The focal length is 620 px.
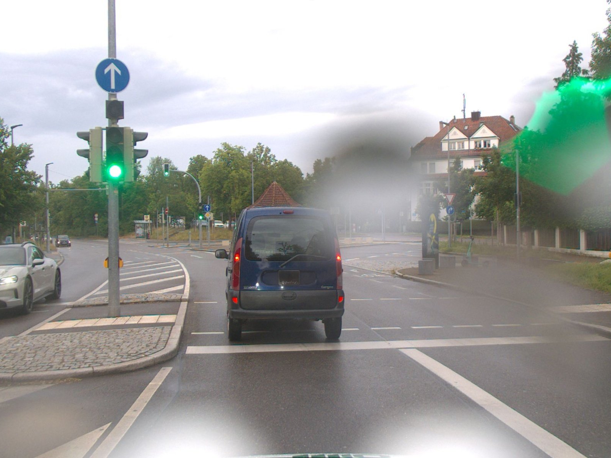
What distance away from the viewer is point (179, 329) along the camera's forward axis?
8914 mm

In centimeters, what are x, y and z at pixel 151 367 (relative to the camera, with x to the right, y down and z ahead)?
(-173, 149, 697)

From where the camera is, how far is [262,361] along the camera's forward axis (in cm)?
777

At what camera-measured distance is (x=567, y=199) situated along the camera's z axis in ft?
120

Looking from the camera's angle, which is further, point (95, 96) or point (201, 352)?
point (95, 96)

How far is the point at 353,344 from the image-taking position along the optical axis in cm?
837

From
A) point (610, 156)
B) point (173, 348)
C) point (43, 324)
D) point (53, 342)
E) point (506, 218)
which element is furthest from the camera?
point (506, 218)

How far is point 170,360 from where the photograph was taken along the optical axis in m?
7.26

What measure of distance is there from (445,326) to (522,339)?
55.3 inches

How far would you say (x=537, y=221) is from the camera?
41.5m

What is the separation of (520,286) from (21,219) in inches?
1189

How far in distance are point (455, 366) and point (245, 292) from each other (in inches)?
107

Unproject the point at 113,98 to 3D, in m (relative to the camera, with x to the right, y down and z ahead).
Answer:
(-3.96, -2.58, 12.76)

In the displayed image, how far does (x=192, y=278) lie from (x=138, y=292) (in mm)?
3903

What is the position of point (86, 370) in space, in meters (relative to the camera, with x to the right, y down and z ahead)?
(-2.30, 1.42, 6.52)

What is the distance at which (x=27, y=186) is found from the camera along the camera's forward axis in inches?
1431

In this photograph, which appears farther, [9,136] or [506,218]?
[506,218]

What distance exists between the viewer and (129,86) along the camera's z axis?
10.9 metres

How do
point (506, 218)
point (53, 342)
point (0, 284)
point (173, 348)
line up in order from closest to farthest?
point (173, 348)
point (53, 342)
point (0, 284)
point (506, 218)

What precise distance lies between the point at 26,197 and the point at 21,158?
86.4 inches

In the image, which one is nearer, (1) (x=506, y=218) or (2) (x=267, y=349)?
(2) (x=267, y=349)

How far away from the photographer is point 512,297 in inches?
546

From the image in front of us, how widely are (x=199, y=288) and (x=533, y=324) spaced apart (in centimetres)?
907
